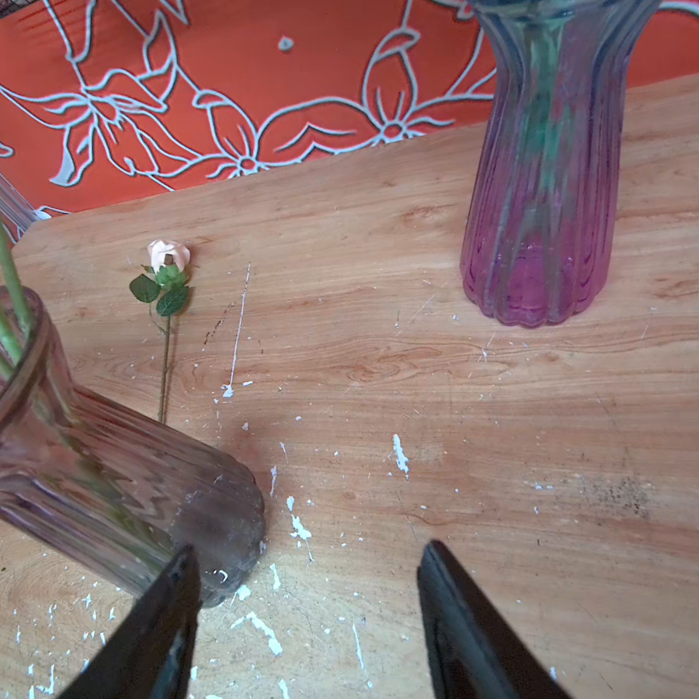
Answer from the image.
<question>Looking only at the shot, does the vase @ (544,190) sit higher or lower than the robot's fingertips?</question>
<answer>Higher.</answer>
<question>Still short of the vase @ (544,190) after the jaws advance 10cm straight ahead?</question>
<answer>Yes.</answer>
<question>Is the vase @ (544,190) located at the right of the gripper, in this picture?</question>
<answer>Yes.</answer>
